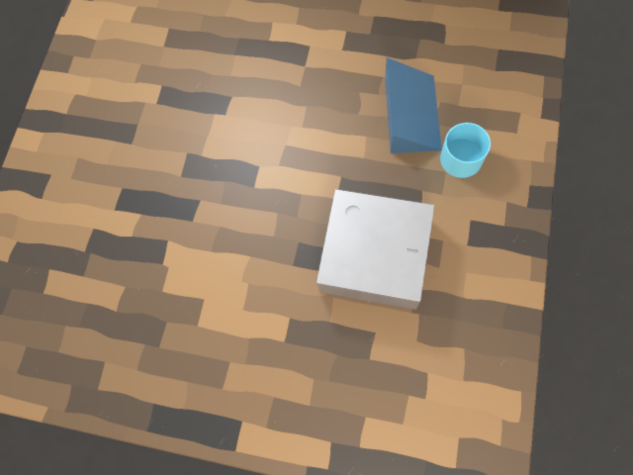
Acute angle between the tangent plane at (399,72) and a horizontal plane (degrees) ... 37°
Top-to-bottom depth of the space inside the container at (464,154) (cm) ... 5.1 centimeters
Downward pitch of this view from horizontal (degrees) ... 72°
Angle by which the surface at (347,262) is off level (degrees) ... 0°
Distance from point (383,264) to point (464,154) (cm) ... 25.6 centimeters
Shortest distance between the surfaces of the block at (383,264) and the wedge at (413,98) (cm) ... 10.7 centimeters
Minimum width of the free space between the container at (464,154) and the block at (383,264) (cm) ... 8.7 centimeters
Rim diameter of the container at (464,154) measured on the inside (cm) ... 6.7 centimeters
